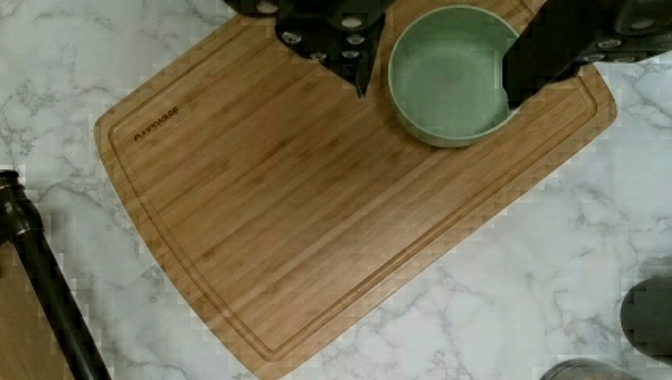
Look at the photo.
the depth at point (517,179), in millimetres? 442
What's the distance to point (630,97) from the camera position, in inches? 18.0
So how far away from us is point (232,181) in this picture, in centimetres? 45.0
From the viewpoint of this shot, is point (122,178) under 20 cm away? Nope
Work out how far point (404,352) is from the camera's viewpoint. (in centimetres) 43.7
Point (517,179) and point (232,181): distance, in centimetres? 25.9
